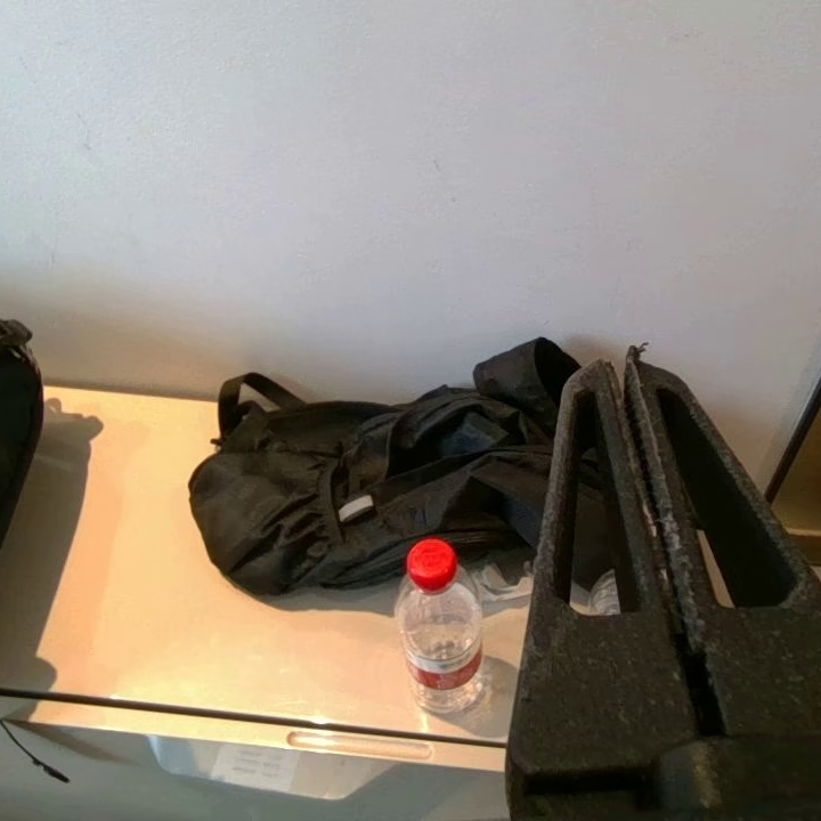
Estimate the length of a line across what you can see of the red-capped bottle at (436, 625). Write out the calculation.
True span ≈ 5.6 cm
Opposite edges: (402, 634), (481, 615)
Span in pixels = √((481 - 402)² + (634 - 615)²) = 81 px
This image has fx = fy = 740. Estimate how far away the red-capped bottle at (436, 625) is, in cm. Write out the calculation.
Depth = focal length · true span / span in pixels = 740 · 5.6 / 81 = 51.2 cm
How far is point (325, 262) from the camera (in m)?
0.677
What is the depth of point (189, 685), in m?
0.624
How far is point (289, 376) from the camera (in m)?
0.801
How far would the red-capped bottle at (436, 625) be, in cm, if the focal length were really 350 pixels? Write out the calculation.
Depth = focal length · true span / span in pixels = 350 · 5.6 / 81 = 24.2 cm
